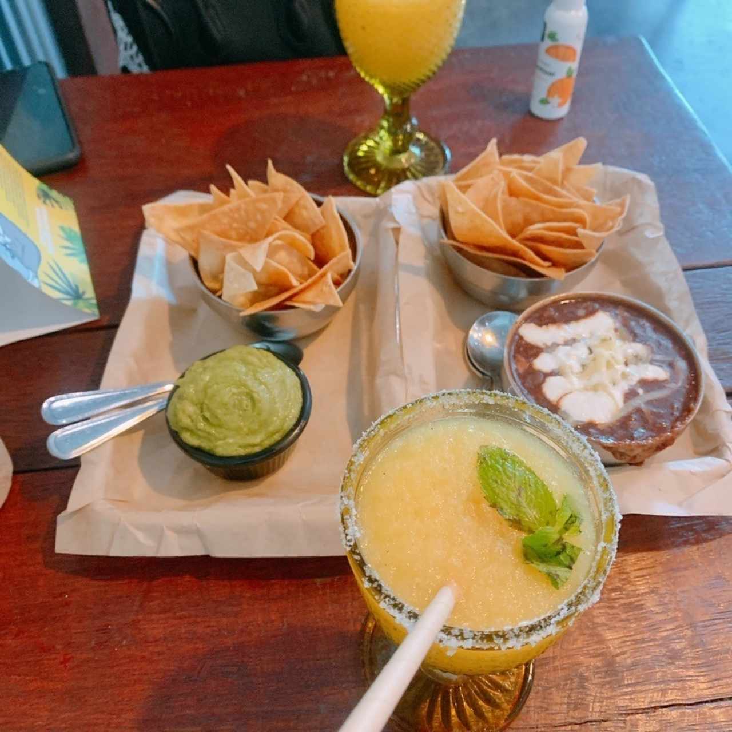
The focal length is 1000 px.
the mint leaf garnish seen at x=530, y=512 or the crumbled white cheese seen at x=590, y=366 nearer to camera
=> The mint leaf garnish.
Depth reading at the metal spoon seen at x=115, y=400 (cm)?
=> 50.0 cm.
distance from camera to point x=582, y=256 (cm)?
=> 52.7 cm.
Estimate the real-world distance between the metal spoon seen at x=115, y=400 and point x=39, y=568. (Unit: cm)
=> 8.9 cm.
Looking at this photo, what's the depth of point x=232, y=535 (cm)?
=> 45.5 cm.
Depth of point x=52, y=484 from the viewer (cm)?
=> 48.7 cm.
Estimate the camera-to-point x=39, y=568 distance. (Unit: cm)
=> 46.1 cm.
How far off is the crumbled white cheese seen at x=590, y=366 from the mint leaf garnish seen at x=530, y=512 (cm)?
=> 14.7 cm.
